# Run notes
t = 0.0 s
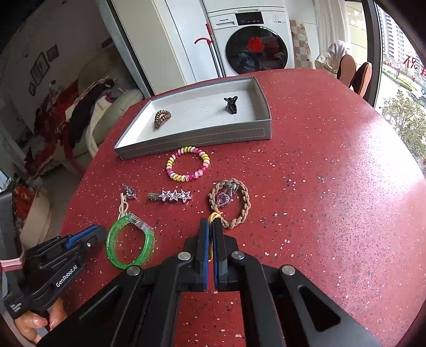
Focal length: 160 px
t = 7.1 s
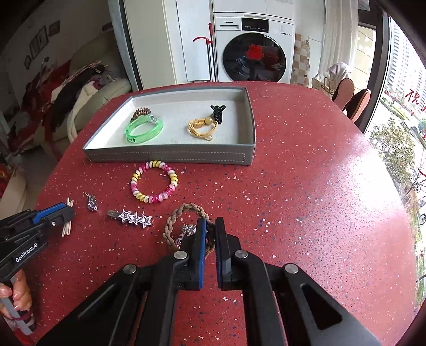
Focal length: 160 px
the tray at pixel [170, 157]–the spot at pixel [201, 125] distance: 9.1 cm.
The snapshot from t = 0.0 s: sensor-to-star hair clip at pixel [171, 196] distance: 20.7 cm.
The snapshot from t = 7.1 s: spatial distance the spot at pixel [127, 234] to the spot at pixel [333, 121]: 45.8 cm.
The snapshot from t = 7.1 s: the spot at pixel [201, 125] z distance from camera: 27.2 cm.
